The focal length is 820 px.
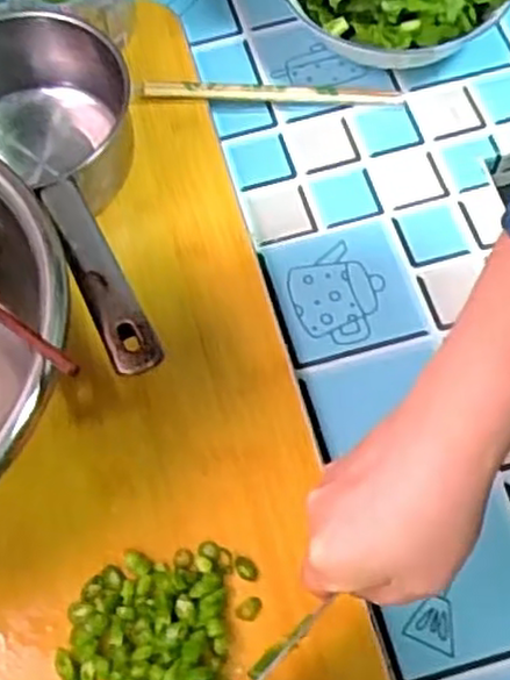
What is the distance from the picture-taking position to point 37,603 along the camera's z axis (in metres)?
0.479

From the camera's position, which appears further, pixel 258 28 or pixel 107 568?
pixel 258 28

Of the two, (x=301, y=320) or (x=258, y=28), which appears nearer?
(x=301, y=320)

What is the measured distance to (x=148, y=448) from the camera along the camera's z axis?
1.671 feet

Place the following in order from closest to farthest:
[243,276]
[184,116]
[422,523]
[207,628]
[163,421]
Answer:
[422,523], [207,628], [163,421], [243,276], [184,116]

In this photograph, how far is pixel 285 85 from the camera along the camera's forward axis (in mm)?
649

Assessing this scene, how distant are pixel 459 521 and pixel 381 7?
403 millimetres

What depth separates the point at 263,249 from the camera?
1.913 ft

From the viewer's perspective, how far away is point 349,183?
60.8 cm

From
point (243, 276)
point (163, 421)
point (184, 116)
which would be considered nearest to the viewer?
point (163, 421)

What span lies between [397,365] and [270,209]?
0.152 m

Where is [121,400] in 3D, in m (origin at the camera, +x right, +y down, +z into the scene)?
(-0.085, 0.038, 0.519)

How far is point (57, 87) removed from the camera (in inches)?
24.59

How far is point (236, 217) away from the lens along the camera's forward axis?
59.4 centimetres

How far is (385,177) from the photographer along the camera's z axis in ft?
1.997

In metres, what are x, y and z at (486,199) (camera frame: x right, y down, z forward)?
(0.168, -0.102, 0.595)

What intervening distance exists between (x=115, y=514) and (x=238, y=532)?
7.6cm

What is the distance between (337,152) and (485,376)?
333mm

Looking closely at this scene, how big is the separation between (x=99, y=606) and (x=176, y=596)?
4.5 centimetres

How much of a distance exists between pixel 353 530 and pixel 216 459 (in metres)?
0.174

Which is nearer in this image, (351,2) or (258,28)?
(351,2)

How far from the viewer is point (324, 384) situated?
0.537 m

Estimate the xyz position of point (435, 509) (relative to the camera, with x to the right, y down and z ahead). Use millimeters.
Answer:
(74, 69, 337)
